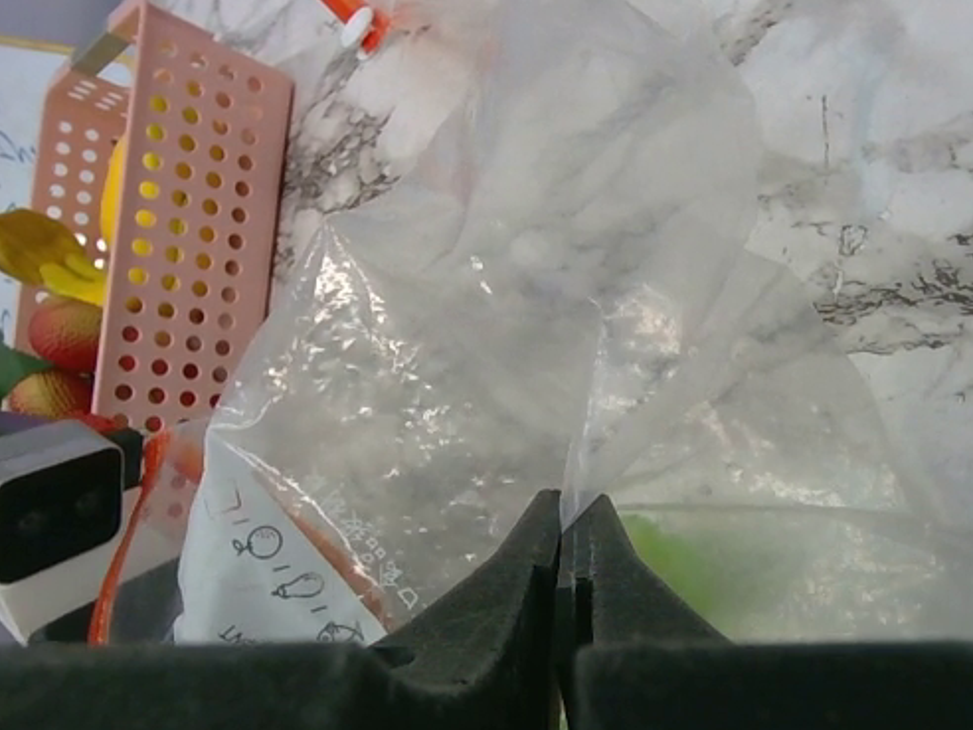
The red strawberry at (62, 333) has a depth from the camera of 389 mm.
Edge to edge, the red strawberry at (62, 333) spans 35 mm.
